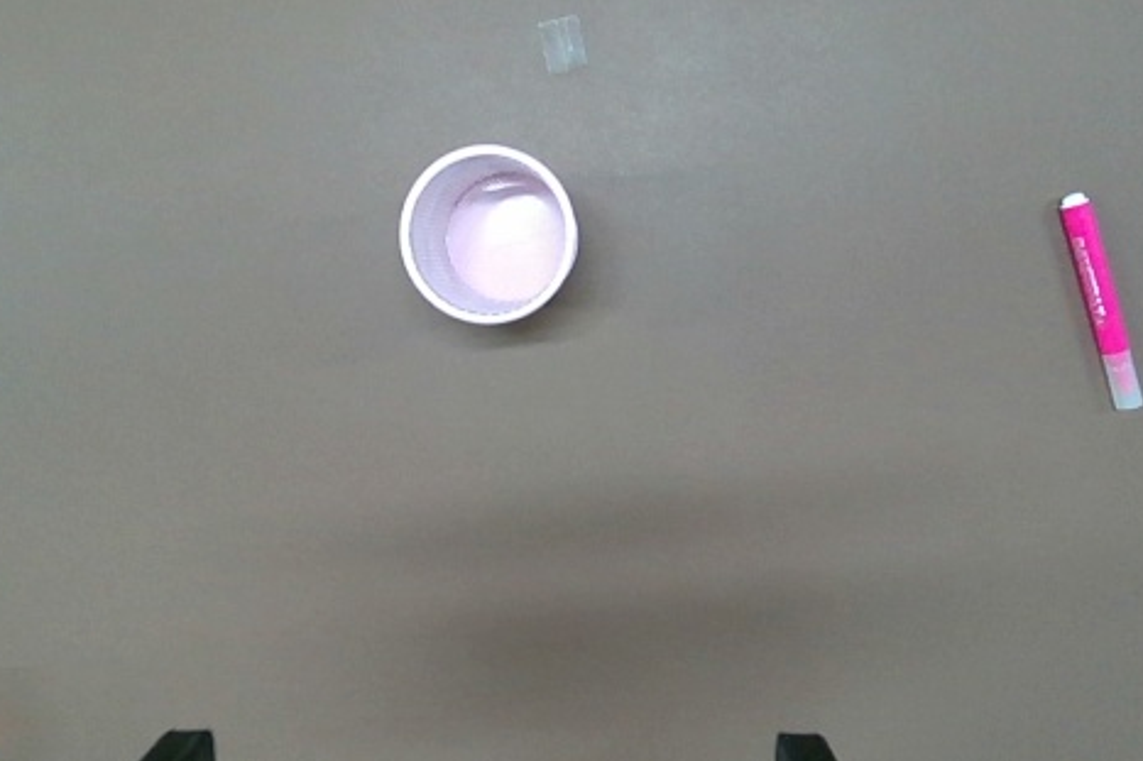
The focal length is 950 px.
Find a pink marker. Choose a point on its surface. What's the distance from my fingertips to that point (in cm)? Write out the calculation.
Where the fingertips would meet: pixel (498, 755), depth: about 16.4 cm
Pink marker: pixel (1102, 307), depth: about 55.1 cm
Ahead = object depth - fingertip depth = 55.1 - 16.4 = 38.7 cm
Right of the fingertips: about 32.9 cm
Down from the fingertips: about -11.5 cm
Distance = sqrt(ahead^2 + right^2 + down^2) = sqrt(38.7^2 + 32.9^2 + (-11.5)^2) = 52.1 cm
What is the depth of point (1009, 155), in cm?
54.9
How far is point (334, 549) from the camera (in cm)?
61.0
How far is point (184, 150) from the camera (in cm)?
58.0
